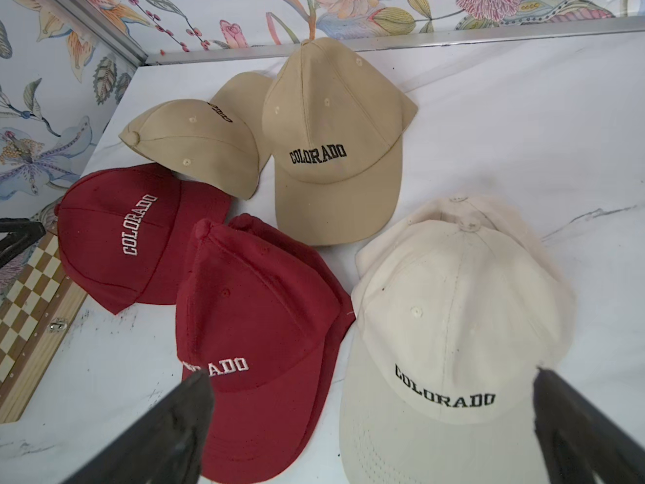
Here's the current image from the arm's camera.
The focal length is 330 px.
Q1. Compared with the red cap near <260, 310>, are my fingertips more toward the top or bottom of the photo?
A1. The fingertips are nearer the bottom of the photo than the red cap near <260, 310>.

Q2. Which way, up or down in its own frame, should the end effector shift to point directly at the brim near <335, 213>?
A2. Shift down.

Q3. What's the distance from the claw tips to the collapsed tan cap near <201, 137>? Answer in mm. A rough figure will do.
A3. My estimate: 398 millimetres.

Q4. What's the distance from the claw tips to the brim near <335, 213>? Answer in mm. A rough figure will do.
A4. My estimate: 304 millimetres.

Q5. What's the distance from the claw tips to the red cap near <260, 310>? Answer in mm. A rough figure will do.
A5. My estimate: 219 millimetres.

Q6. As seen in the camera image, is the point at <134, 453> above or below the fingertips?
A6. The point at <134, 453> appears below the fingertips in the camera image.

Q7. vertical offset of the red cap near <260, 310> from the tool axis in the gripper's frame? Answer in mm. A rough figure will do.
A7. Move the gripper 118 millimetres down.

